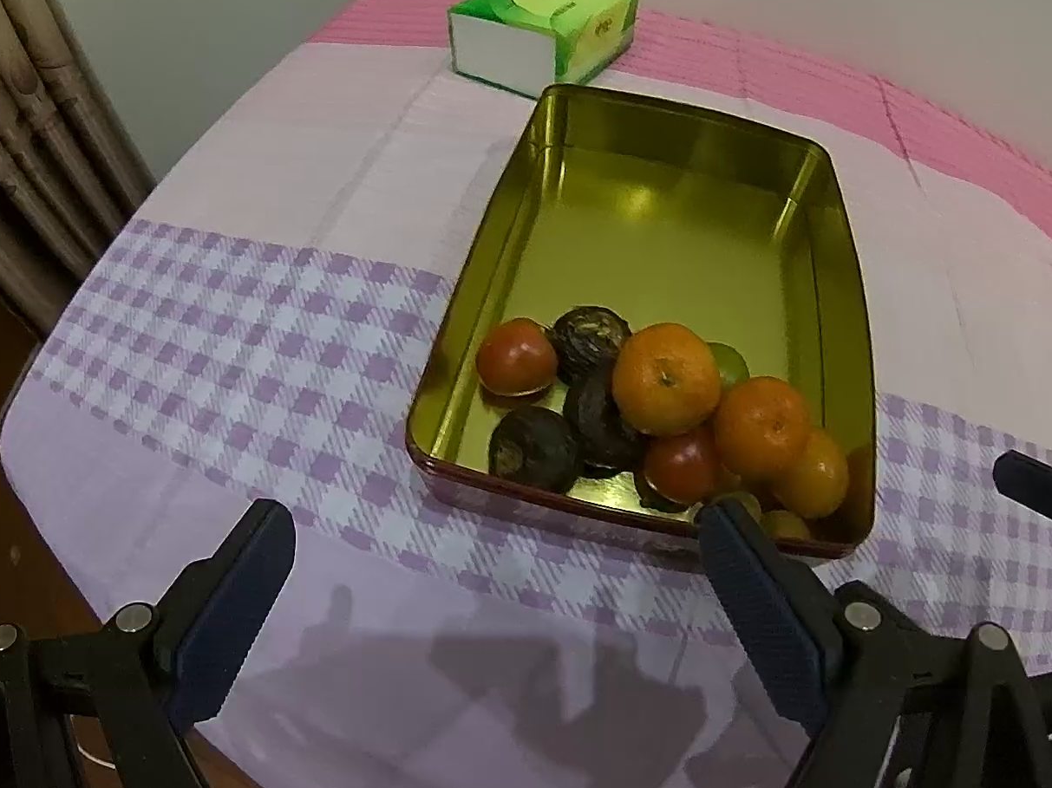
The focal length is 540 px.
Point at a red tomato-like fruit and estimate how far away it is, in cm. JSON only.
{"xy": [516, 359], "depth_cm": 22.1}
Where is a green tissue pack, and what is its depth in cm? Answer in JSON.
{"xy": [545, 23], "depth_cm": 30.9}
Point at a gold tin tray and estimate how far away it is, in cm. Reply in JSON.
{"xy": [675, 253], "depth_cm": 27.6}
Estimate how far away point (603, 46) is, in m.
0.359
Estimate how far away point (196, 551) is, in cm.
20.4
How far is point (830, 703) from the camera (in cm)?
5.4
